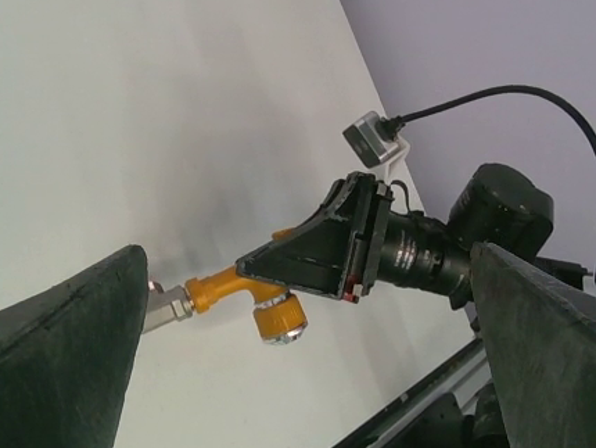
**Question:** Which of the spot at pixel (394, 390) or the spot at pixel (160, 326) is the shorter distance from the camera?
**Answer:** spot at pixel (160, 326)

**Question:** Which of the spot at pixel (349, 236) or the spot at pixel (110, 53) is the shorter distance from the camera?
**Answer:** spot at pixel (349, 236)

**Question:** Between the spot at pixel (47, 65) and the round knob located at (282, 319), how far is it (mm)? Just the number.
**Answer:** 280

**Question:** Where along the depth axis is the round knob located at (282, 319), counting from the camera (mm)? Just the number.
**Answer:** 412

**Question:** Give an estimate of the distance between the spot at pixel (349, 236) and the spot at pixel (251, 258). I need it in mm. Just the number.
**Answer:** 76

